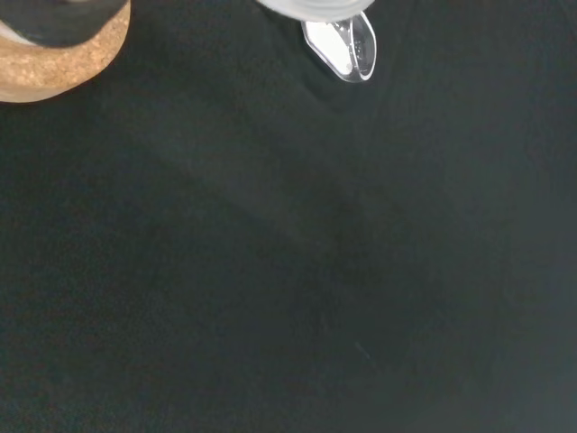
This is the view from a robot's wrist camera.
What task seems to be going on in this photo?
It isn't clear, as only parts of a few items on a dark surface can be seen and nothing is plainly being done.
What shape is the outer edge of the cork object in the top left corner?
Curved, like part of a circle
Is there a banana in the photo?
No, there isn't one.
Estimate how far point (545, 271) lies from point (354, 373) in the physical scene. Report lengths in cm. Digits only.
30.7
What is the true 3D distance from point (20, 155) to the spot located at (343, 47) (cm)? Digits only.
19.7
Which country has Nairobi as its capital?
Nairobi is the capital of Kenya.
